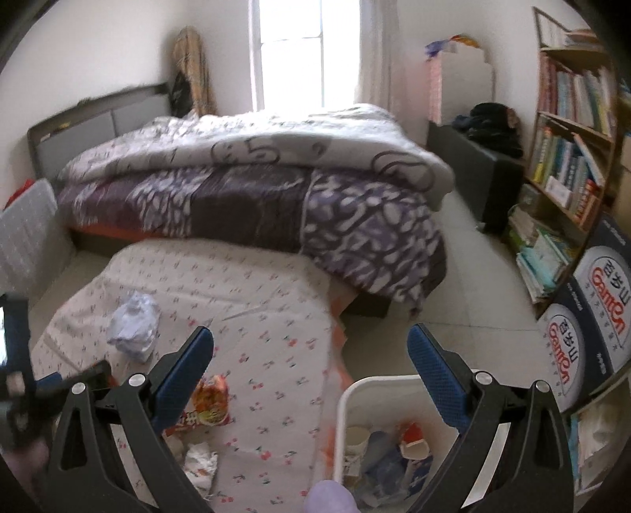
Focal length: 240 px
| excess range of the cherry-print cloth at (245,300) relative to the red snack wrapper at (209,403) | 157mm |
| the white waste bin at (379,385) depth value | 266mm |
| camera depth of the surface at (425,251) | 442mm |
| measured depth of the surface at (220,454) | 192mm |
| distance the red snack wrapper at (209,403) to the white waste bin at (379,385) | 199mm |
